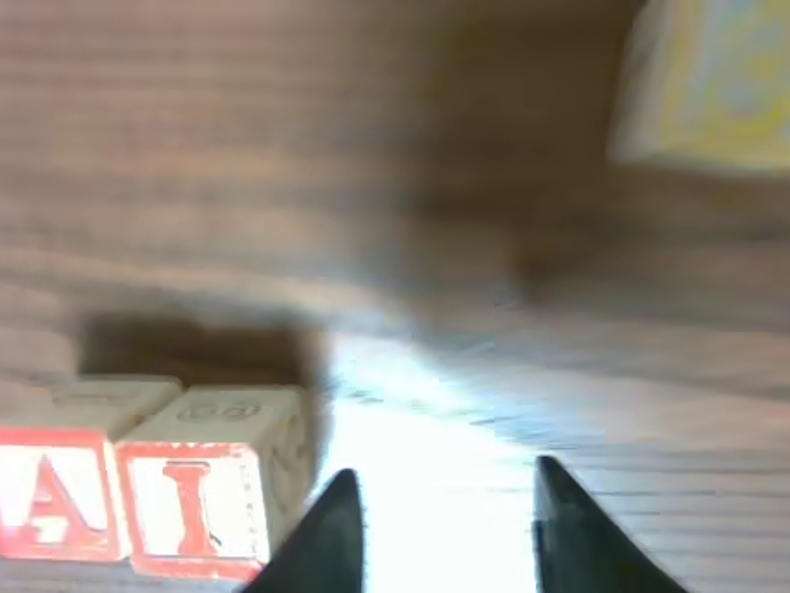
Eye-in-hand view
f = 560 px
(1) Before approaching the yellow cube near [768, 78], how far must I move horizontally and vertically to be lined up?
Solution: Right 2.1 inches, up 2.7 inches
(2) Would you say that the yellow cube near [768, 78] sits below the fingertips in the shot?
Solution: No
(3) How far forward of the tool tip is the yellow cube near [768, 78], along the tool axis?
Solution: Approx. 0.9 inches
